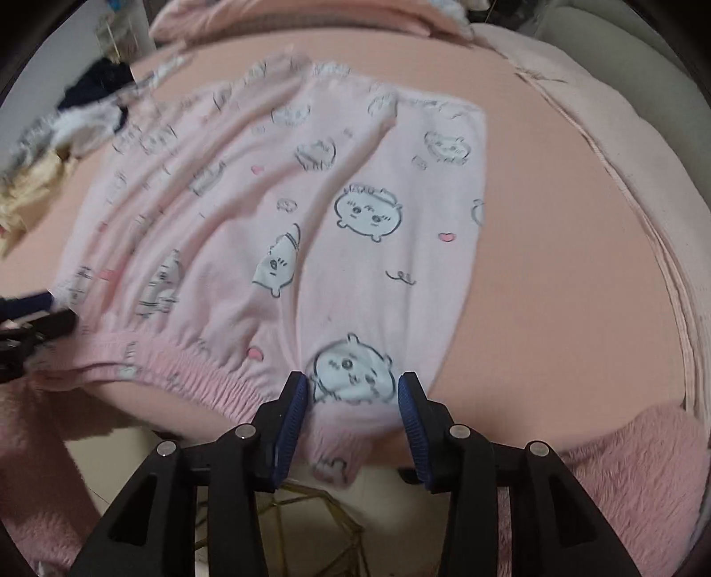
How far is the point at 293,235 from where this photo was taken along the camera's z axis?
0.418ft

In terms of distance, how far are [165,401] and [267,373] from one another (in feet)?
0.186

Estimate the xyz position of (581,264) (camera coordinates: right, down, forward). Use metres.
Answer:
(0.197, -0.035, 0.180)

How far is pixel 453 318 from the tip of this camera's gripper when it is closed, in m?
0.056

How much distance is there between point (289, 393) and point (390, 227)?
0.318 feet

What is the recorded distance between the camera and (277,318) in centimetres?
11.8

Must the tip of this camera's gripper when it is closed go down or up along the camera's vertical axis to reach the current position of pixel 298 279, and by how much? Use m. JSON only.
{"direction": "up", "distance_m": 0.048}

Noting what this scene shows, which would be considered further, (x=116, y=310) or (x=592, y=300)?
(x=592, y=300)

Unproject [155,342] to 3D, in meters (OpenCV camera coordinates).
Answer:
(-0.095, 0.018, 0.107)

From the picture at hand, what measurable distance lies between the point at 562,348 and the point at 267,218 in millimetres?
205

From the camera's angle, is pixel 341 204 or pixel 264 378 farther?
pixel 341 204

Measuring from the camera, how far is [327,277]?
12.7cm

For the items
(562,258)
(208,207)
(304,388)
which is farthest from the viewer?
(562,258)

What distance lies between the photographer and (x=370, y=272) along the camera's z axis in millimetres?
131

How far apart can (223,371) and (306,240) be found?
72 mm

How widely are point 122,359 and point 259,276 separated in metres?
0.086

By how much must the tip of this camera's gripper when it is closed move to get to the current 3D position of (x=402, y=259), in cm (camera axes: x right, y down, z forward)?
(2.3, -6.0, 0.7)

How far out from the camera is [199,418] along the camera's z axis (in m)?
0.104

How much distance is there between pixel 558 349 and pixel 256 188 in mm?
216

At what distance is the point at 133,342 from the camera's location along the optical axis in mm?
105

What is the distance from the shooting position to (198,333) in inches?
4.35

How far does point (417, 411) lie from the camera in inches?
3.21

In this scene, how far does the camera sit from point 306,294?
0.402ft

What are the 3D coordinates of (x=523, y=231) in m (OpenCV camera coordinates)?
(0.130, -0.057, 0.180)

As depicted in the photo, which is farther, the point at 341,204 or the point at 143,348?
the point at 341,204

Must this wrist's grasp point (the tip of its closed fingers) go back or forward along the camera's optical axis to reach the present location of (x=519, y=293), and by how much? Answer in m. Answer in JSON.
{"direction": "forward", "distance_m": 0.031}

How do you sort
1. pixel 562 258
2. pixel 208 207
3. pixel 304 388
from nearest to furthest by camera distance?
pixel 304 388 → pixel 208 207 → pixel 562 258
